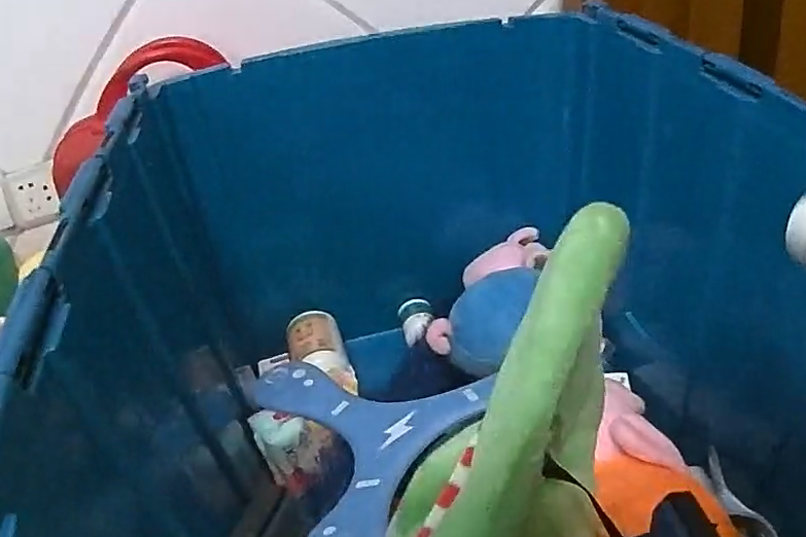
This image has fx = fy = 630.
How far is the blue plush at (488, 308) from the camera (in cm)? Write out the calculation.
Real size ≈ 8.7 cm
Edge pixels: (460, 368), (507, 269)
Size in pixels = √((507 − 460)² + (368 − 269)²) = 110 px
Depth = focal length × real size ÷ size in pixels = 630 × 8.7 ÷ 110 = 49.8 cm
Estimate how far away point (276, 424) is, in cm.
44.3
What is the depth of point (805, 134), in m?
0.292
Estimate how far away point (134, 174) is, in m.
0.329
